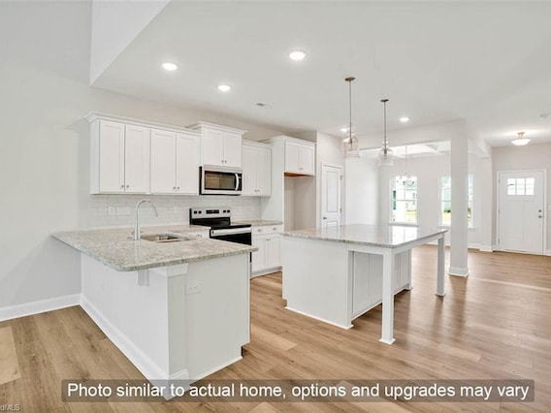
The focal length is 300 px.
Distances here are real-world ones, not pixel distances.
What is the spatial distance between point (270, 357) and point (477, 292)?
3301 millimetres

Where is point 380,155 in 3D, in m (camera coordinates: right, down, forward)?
(1.28, -0.62, 3.59)

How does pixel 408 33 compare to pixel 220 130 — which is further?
pixel 220 130

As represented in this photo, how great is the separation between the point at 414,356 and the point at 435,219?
697 cm

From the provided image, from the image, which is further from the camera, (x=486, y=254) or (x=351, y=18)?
(x=486, y=254)

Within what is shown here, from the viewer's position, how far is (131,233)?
3.32m

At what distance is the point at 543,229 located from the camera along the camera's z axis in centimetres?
678

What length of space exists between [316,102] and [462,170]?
8.96 feet

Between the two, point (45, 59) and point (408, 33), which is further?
point (45, 59)

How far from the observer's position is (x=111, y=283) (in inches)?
111

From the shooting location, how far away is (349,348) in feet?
8.36

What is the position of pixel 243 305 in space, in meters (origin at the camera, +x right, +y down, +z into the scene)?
(-0.25, 0.80, 2.43)

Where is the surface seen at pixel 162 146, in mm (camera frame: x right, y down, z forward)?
(-1460, -775, 3969)

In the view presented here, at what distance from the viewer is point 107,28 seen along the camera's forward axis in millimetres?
3226

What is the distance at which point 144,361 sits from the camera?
2.22 metres

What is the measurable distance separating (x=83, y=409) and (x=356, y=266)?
2.40 meters

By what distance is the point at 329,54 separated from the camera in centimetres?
278

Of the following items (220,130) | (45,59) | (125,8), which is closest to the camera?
(125,8)

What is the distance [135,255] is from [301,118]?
3767 millimetres

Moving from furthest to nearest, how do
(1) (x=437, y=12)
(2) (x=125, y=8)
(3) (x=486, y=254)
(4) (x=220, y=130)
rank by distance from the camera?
(3) (x=486, y=254) → (4) (x=220, y=130) → (2) (x=125, y=8) → (1) (x=437, y=12)

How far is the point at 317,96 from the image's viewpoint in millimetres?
3914

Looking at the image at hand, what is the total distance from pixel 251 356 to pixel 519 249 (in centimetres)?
778

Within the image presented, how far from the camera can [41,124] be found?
344cm
